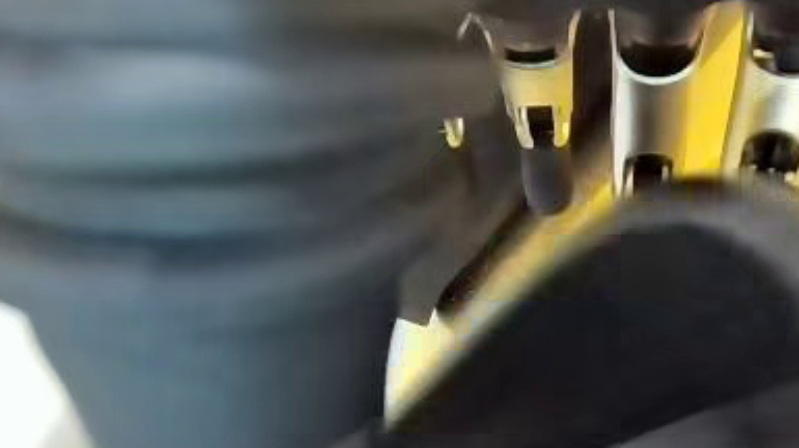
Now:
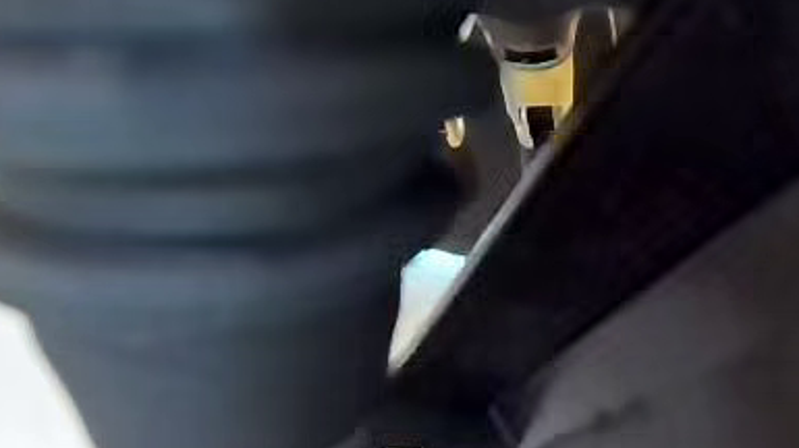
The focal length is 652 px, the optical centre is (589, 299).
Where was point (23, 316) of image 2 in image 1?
on the gripper
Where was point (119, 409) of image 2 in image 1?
on the gripper
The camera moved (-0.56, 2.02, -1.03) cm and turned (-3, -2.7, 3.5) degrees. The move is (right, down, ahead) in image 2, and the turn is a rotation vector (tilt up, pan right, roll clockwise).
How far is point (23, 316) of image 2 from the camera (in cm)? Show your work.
Same point in image 1: it moves with the camera, so can't triangulate
Estimated depth ~ 6.5 cm
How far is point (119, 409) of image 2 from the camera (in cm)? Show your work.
Same point in image 1: it moves with the camera, so can't triangulate
Estimated depth ~ 7.3 cm
